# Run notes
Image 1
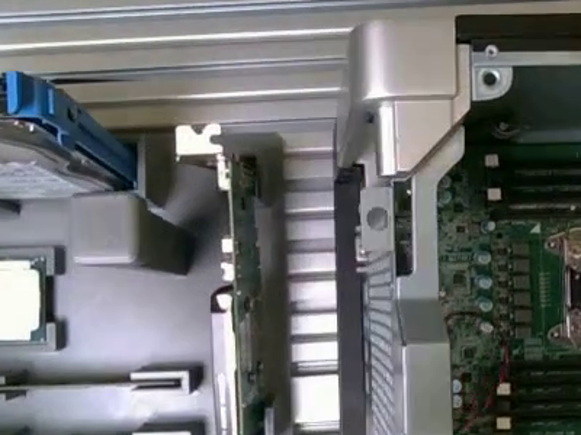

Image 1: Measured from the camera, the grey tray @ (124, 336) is 0.362 metres away.
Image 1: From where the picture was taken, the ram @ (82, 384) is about 0.358 metres away.
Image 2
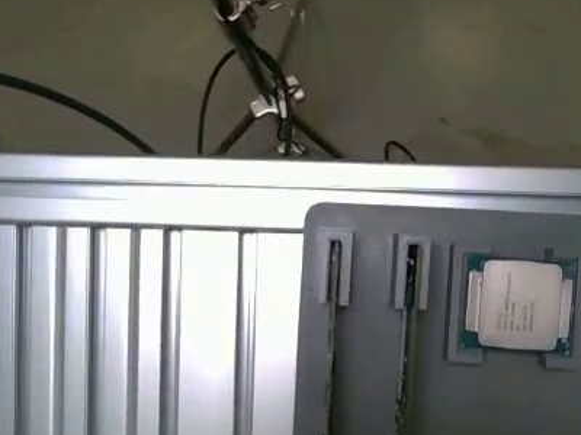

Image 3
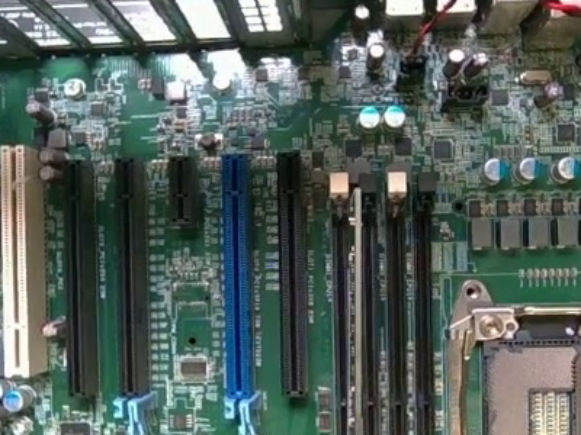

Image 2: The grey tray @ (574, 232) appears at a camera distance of 0.277 metres.
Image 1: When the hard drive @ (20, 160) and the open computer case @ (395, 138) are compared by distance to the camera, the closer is the open computer case.
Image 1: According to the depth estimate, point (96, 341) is 0.362 metres from the camera.
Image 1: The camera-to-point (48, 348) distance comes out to 0.354 metres.
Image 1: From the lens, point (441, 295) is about 0.338 metres away.
